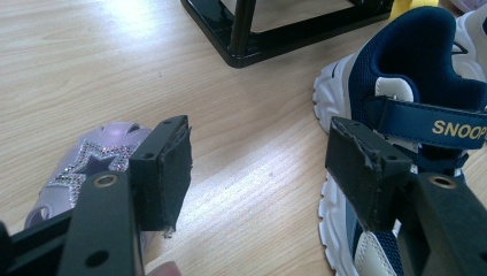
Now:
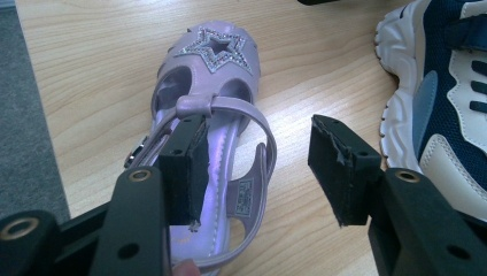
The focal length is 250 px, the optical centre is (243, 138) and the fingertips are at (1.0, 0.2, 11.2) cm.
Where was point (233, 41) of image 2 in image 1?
[118, 157]
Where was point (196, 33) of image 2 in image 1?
[78, 151]
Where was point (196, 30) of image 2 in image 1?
[81, 144]
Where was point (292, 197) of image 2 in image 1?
out of view
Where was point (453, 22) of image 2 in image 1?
[370, 97]
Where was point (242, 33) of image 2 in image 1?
[136, 139]
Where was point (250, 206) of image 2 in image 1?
out of view
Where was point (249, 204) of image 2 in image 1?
out of view
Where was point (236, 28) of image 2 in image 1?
[132, 130]
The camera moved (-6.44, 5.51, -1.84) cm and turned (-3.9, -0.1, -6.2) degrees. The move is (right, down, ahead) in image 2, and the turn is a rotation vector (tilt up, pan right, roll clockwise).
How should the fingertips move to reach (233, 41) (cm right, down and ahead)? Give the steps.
Same point in image 1: (118, 157)
Lens distortion: small
Corrected for the turn = (118, 157) rotated by (3.9, 0.1, 6.2) degrees = (118, 126)
Disparity in x = 118 - 233 = -115 px
Pixels from centre = 118 - 243 = -125 px
Depth = (focal length * move right - pixels from centre * move ahead) / disparity = (250 * (-6.44) - (-125) * (-1.84)) / (-115) = (-1610 - 230) / (-115) = -1840 / (-115) = 16.0 cm
Right of the camera = (x - centre x) * depth / focal length = (233 - 243) * 16.0 / 250 = -0.6 cm
Down from the camera = (y - centre y) * depth / focal length = (41 - 138) * 16.0 / 250 = -6.2 cm
Offset = (right, down, depth) - fingertips = (-0.6, -6.2, 16.0) - (1.0, 0.2, 11.2) = (-1.6, -6.4, 4.8) cm
If I closed now, would that point be between the fingertips? no
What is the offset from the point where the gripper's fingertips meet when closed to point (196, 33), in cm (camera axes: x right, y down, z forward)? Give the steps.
Same point in image 1: (78, 151)
Lens distortion: small
Corrected for the turn = (78, 151) rotated by (3.9, 0.1, 6.2) degrees = (79, 116)
Disparity in x = 79 - 196 = -117 px
Pixels from centre = 79 - 243 = -164 px
Depth = (focal length * move right - pixels from centre * move ahead) / disparity = (250 * (-6.44) - (-164) * (-1.84)) / (-117) = (-1610 - 301.76) / (-117) = -1911.76 / (-117) = 16.3 cm
Right of the camera = (x - centre x) * depth / focal length = (196 - 243) * 16.3 / 250 = -3.1 cm
Down from the camera = (y - centre y) * depth / focal length = (33 - 138) * 16.3 / 250 = -6.8 cm
Offset = (right, down, depth) - fingertips = (-3.1, -6.8, 16.3) - (1.0, 0.2, 11.2) = (-4.1, -7.0, 5.1) cm
If I closed now, would that point be between the fingertips? no
